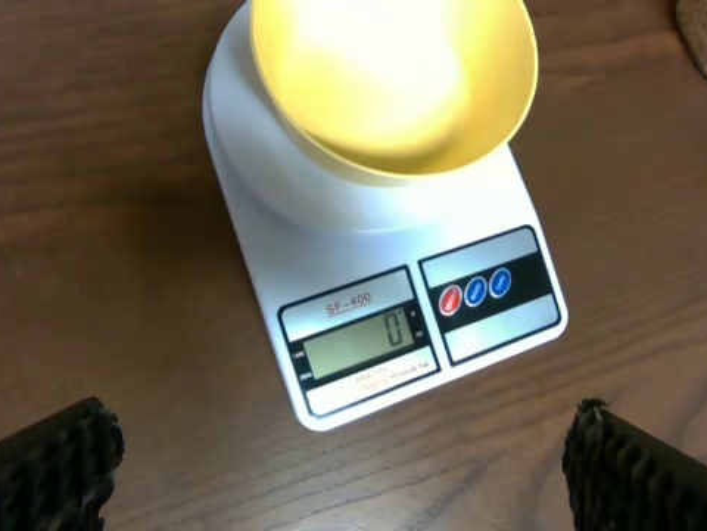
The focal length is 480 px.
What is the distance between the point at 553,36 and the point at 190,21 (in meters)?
0.223

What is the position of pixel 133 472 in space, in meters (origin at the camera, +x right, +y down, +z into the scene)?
(-0.101, 0.095, 0.217)

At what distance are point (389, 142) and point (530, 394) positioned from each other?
15.4 centimetres

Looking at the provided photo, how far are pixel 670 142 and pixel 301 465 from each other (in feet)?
0.983

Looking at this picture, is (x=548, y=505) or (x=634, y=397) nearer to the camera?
(x=548, y=505)

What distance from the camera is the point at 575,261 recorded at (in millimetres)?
278

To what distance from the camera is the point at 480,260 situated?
245 mm

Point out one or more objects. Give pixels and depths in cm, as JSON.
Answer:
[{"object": "scale", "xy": [261, 221], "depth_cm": 22.6}]

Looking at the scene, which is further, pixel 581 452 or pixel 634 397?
pixel 634 397

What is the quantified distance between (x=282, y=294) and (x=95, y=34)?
0.175m

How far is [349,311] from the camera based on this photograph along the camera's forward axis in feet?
0.749

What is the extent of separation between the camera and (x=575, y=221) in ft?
0.930

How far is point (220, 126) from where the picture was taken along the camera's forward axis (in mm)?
219

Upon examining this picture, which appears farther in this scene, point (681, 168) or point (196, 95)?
point (681, 168)

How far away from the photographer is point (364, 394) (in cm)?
22.7

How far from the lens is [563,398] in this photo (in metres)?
0.262

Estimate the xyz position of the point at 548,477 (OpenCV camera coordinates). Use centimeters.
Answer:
(10.3, 11.2, 25.2)

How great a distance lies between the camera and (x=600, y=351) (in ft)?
0.888
